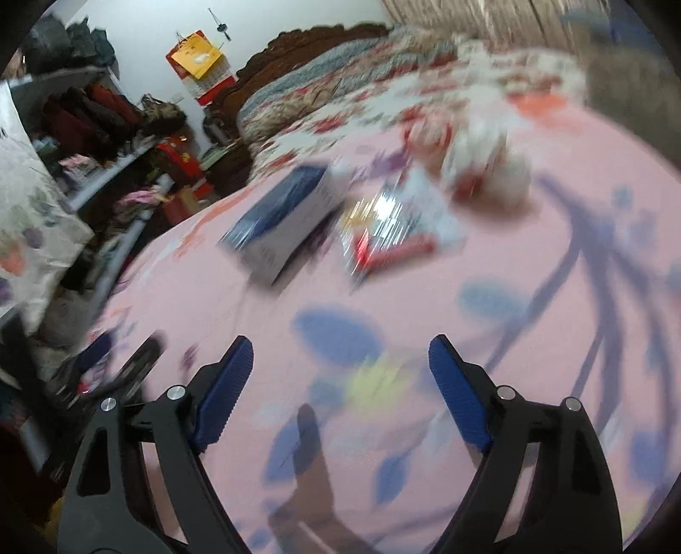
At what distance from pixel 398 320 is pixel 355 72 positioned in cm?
153.5

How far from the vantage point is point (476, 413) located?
0.217 feet

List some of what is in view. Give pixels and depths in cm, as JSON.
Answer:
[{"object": "wrappers", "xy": [481, 162], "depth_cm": 14.6}, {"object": "packet", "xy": [392, 230], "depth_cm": 17.8}, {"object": "carton", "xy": [285, 222], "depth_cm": 20.7}]

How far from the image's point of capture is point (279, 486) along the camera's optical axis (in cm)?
11.0

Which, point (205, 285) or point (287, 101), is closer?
point (205, 285)

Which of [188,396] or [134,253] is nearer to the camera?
[188,396]

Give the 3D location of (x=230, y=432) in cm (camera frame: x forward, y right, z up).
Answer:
(14.4, -7.4, -10.8)

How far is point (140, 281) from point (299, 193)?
0.454 metres

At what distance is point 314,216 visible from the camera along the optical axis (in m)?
0.229

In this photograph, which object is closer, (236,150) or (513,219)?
(513,219)

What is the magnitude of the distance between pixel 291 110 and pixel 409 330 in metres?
1.358

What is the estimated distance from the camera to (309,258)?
225 millimetres

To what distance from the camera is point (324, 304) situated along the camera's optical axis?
184 millimetres

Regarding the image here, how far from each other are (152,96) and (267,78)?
108.7cm

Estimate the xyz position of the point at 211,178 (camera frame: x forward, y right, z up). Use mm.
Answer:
(1766, -998, 738)

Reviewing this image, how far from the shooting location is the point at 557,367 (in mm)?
91

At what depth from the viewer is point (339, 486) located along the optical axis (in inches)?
3.96

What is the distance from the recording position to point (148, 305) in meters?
0.333
